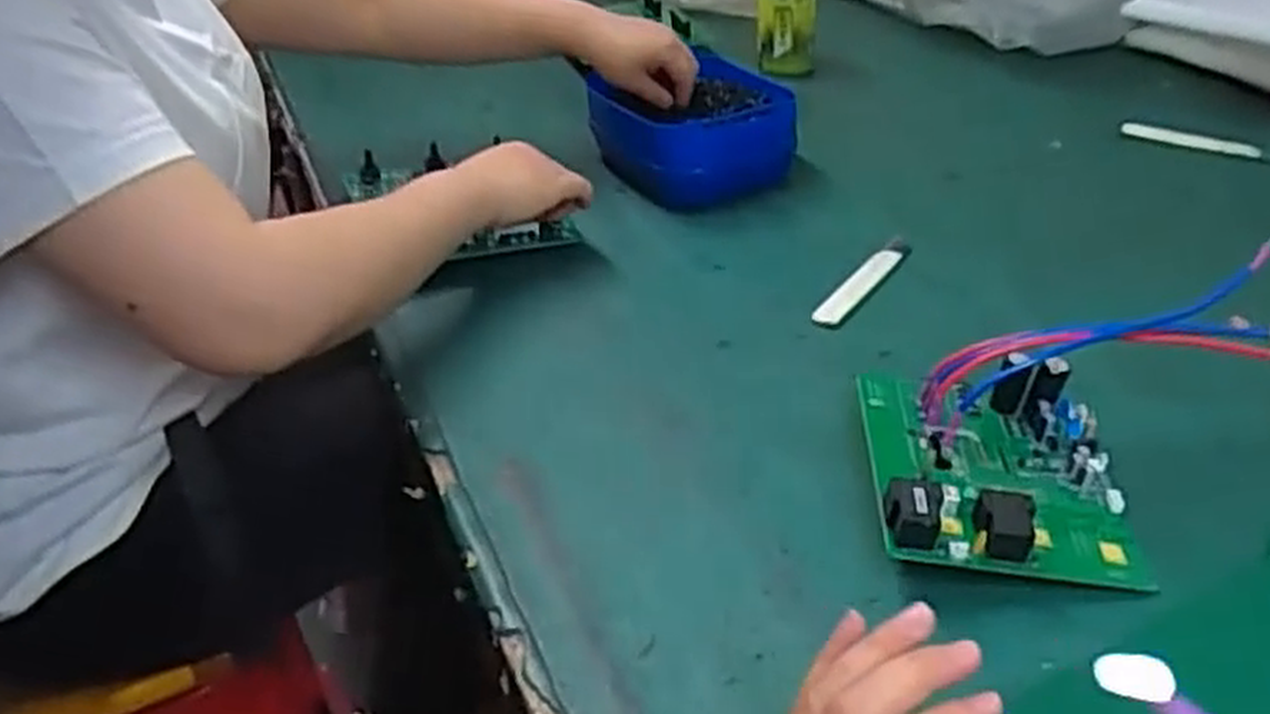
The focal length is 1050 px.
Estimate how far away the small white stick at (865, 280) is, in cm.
80.7
